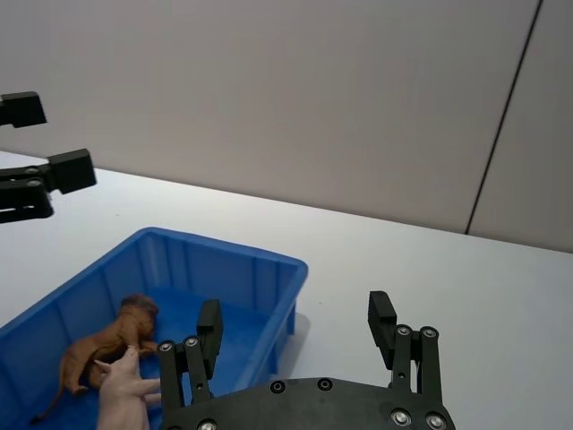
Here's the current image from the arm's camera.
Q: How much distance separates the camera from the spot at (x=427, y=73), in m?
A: About 0.440 meters
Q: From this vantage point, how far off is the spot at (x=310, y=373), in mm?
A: About 306 millimeters
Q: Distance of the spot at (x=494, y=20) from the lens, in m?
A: About 0.395 meters
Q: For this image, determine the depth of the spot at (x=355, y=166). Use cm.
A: About 52.8 centimeters
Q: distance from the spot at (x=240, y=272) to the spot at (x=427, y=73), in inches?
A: About 13.3 inches
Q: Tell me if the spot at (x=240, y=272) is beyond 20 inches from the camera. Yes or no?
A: No
